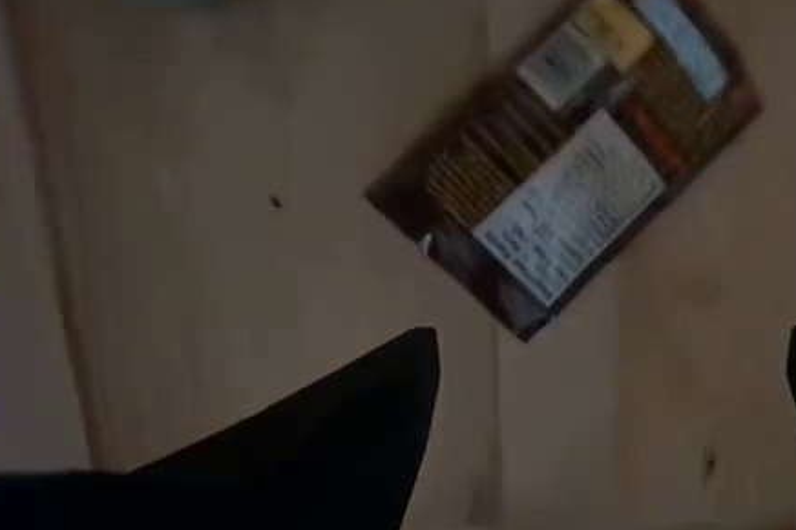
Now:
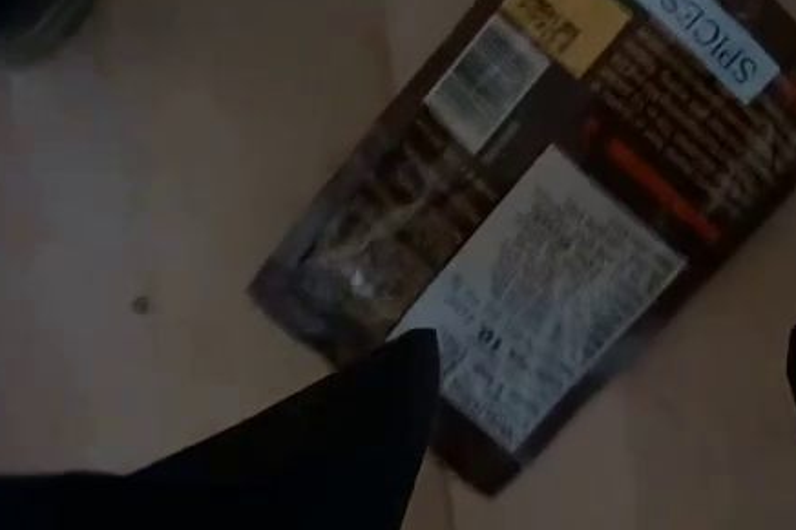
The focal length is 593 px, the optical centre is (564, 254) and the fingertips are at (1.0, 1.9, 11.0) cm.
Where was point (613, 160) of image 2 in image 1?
[637, 122]
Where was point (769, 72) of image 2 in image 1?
[722, 79]
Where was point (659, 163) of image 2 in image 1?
[662, 126]
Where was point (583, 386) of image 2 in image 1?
[597, 261]
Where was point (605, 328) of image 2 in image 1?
[616, 223]
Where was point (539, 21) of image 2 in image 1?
[600, 33]
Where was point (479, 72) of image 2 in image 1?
[557, 58]
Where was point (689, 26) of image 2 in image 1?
[685, 48]
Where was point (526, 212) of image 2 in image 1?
[581, 150]
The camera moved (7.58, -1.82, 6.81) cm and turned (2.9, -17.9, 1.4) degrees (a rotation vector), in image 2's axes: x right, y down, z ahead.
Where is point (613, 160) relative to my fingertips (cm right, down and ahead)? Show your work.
In image 1: (637, 122)
Lens distortion: small
Without the rotation = (637, 122) rotated by (-2.9, 17.9, -1.4) degrees = (834, 138)
Disparity in x = 834 − 613 = 221 px
Pixels from centre = 834 − 564 = 270 px
Depth = (focal length × move right − pixels from centre × move ahead) / disparity = (593 × 7.58 − 270 × 6.81) / 221 = (4494.94 − 1838.7) / 221 = 2656.24 / 221 = 12.0 cm
Right of the camera = (x − centre x) × depth / focal length = (613 − 564) × 12.0 / 593 = 1.0 cm
Down from the camera = (y − centre y) × depth / focal length = (160 − 254) × 12.0 / 593 = -1.9 cm
Offset = (right, down, depth) − fingertips = (1.0, -1.9, 12.0) − (1.0, 1.9, 11.0) = (0.0, -3.8, 1.0) cm
Would the fingertips close on that exact spot? no
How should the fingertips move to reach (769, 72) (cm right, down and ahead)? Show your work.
In image 1: (722, 79)
Lens distortion: small
Without the rotation = (722, 79) rotated by (-2.9, 17.9, -1.4) degrees = (937, 82)
Disparity in x = 937 − 769 = 168 px
Pixels from centre = 937 − 564 = 373 px
Depth = (focal length × move right − pixels from centre × move ahead) / disparity = (593 × 7.58 − 373 × 6.81) / 168 = (4494.94 − 2540.13) / 168 = 1954.81 / 168 = 11.6 cm
Right of the camera = (x − centre x) × depth / focal length = (769 − 564) × 11.6 / 593 = 4.0 cm
Down from the camera = (y − centre y) × depth / focal length = (72 − 254) × 11.6 / 593 = -3.6 cm
Offset = (right, down, depth) − fingertips = (4.0, -3.6, 11.6) − (1.0, 1.9, 11.0) = (3.0, -5.5, 0.6) cm
Would the fingertips close on that exact spot? no
